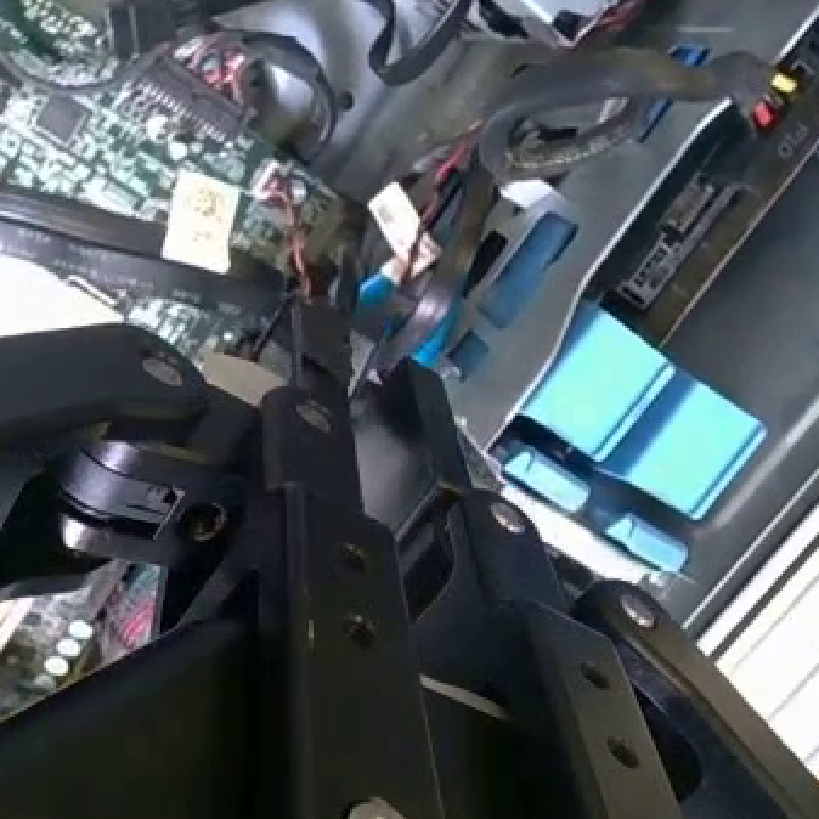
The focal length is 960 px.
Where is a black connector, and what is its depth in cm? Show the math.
Position in the image: (144, 23)
Edges: (108, 27), (181, 27)
Size in pixels = 181 - 108 = 73 px
Real size ≈ 2.0 cm
Distance = focal length · real size / size in pixels = 960 · 2.0 / 73 = 26.3 cm
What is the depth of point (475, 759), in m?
0.085
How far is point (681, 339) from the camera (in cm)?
27.5
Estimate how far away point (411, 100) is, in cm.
31.5
